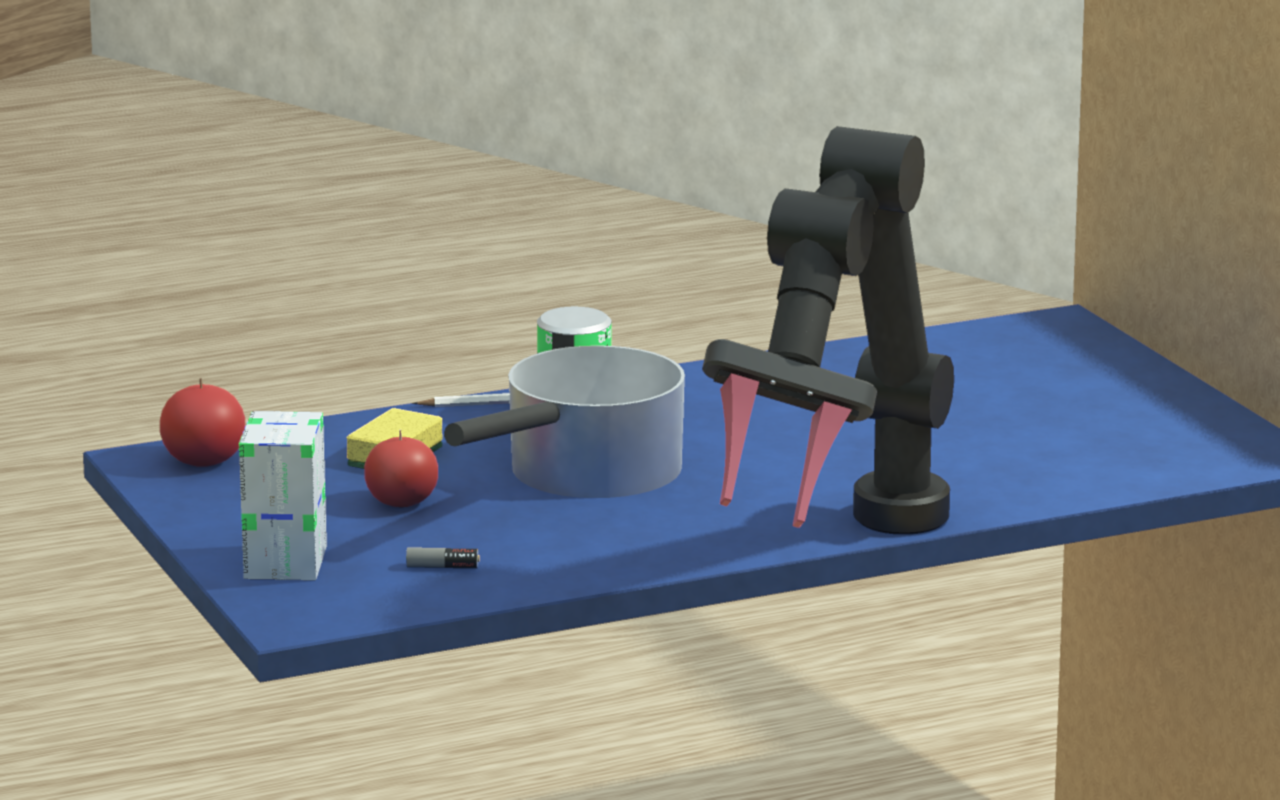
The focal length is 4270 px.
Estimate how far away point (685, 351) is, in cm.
643.3
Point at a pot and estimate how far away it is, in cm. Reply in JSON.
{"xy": [589, 421], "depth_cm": 405.4}
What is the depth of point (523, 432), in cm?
409.9
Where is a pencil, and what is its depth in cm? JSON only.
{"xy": [466, 400], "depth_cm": 431.5}
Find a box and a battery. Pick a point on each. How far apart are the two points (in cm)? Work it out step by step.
Box: at (283, 495), depth ≈ 386.5 cm
Battery: at (442, 558), depth ≈ 391.0 cm
Offset in the image plane ≈ 15.3 cm
Depth offset = 391.0 - 386.5 = 4.5 cm
Straight-line distance = √(offset in the image plane² + depth offset²) = √(15.3² + 4.5²) = 15.9 cm
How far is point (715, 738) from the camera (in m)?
5.141
